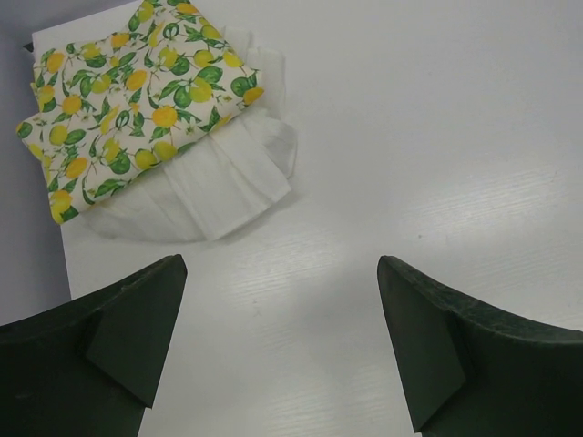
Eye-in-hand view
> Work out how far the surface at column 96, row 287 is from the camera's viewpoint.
40.4 centimetres
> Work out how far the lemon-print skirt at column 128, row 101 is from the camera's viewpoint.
34.1 centimetres
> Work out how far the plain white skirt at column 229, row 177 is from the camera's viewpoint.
35.3 centimetres
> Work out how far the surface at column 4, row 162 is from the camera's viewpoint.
40.7 centimetres
